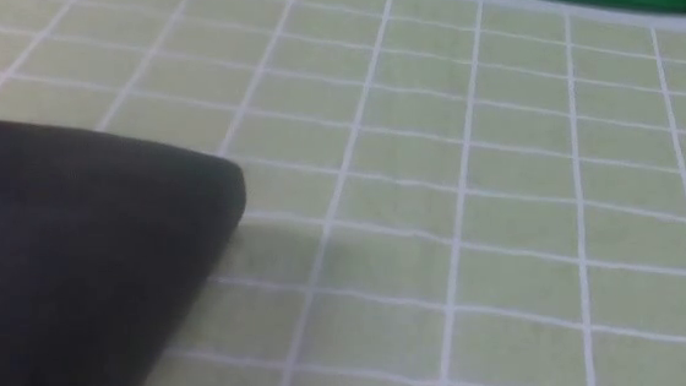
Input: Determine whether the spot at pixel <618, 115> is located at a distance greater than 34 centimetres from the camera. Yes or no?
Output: Yes.
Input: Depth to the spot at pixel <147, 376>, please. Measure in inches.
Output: 13.5 inches.
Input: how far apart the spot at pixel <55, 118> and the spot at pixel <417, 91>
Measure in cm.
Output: 15.3 centimetres.
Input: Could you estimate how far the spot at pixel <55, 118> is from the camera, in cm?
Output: 47.0 centimetres.
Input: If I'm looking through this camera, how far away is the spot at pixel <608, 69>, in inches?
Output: 21.7 inches.
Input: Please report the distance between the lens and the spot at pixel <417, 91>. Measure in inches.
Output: 20.3 inches.
